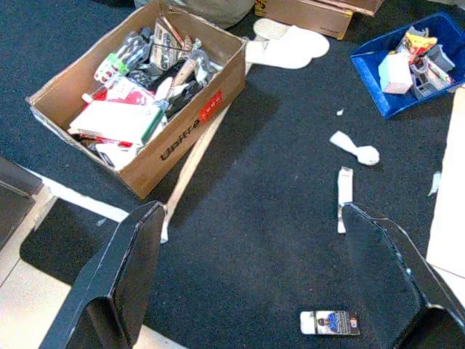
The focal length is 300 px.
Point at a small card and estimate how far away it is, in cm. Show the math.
Location: (335, 323)
Edges: (301, 322), (357, 322)
Size in the image = 357 - 301 = 56 px
Actual size ~ 12.4 cm
Distance from the camera = focal length * actual size / size in the image = 300 * 12.4 / 56 = 66.4 cm
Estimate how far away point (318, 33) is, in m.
0.998
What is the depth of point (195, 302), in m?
0.689
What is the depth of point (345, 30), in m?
0.958
